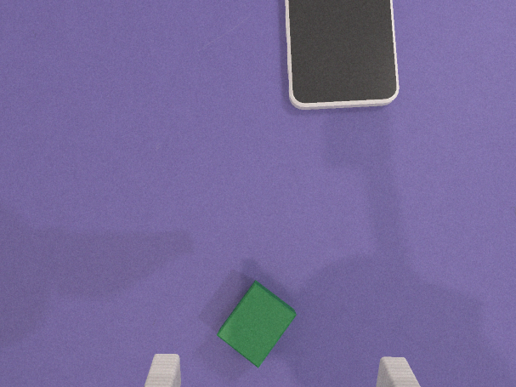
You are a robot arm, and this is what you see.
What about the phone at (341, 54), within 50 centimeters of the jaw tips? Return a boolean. true
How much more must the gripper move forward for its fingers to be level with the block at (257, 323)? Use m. Around 0.089 meters forward.
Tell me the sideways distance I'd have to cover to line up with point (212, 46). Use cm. Best guess: 3.6 centimeters left.
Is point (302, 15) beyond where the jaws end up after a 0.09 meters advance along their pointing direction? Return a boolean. true
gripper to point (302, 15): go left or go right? Easy: right.
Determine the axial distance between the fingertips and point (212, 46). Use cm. 18.7 centimeters or so.
